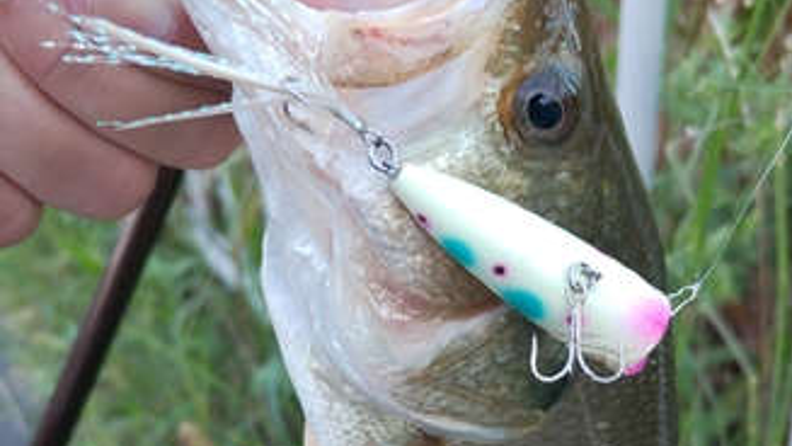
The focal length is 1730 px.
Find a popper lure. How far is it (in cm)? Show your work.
Pixel: (534, 267)
Edges: (359, 134), (652, 350)
Apparent size = √((652 - 359)² + (350 - 134)²) = 364 px
Physical size ≈ 6.8 cm
Distance from the camera = focal length × physical size / apparent size = 1730 × 6.8 / 364 = 32.3 cm
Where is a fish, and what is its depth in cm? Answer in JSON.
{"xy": [446, 364], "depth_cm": 36.6}
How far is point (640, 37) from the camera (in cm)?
49.5
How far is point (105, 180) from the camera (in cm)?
40.2
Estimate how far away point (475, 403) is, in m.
0.373
